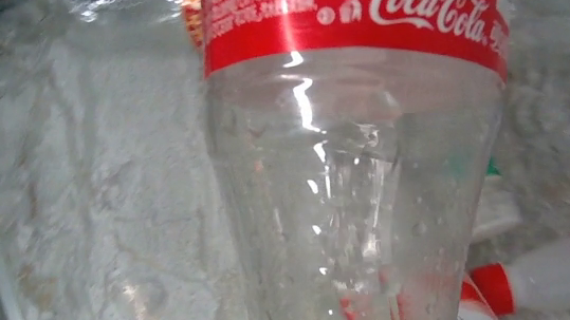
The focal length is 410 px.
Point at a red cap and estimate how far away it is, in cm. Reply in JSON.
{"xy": [490, 279], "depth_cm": 23.7}
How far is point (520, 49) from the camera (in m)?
0.323
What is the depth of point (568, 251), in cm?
22.8
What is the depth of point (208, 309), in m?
0.265
